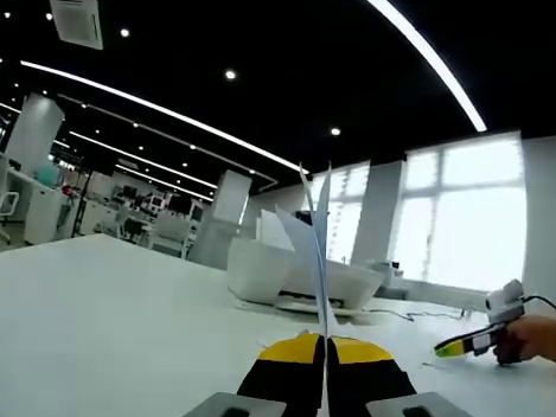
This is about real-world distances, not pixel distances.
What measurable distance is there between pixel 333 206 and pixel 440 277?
241.0 cm

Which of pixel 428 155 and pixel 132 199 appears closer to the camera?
pixel 428 155

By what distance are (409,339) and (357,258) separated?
3.011 meters

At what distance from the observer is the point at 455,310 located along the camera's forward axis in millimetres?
1242

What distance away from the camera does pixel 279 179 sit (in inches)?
240.51

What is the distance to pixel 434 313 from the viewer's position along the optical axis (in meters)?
1.014

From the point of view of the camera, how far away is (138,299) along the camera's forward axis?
0.325 m

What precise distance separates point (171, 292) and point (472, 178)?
2.985 metres

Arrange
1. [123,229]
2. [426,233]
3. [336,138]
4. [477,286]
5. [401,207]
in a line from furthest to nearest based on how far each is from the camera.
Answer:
[123,229]
[336,138]
[401,207]
[426,233]
[477,286]

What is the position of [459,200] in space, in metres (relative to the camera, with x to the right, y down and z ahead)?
(2.015, -0.110, 2.254)

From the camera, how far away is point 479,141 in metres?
2.148

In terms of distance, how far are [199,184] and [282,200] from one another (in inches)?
89.49

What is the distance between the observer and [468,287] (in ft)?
6.000

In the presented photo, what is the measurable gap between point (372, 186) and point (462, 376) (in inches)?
140.37

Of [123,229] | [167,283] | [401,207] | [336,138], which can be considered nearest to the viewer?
[167,283]

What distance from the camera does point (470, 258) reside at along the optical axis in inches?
75.81

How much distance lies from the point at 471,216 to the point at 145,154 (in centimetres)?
706.8

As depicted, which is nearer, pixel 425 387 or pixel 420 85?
pixel 425 387

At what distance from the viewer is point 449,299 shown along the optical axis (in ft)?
6.417

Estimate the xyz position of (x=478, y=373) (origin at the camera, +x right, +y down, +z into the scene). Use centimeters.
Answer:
(29.4, 25.6, 22.1)

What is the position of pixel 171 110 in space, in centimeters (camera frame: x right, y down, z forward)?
(-179.5, -158.1, 359.2)

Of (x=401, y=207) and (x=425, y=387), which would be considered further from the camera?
(x=401, y=207)

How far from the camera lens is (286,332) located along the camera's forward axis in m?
0.388
